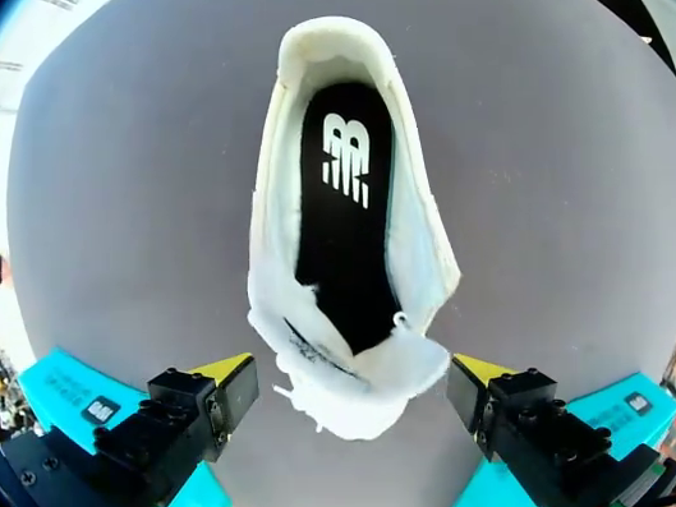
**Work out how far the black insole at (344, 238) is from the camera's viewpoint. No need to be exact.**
17 centimetres.

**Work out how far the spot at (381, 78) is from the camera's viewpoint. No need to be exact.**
10 centimetres.

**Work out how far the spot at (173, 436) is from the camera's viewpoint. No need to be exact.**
4 centimetres.

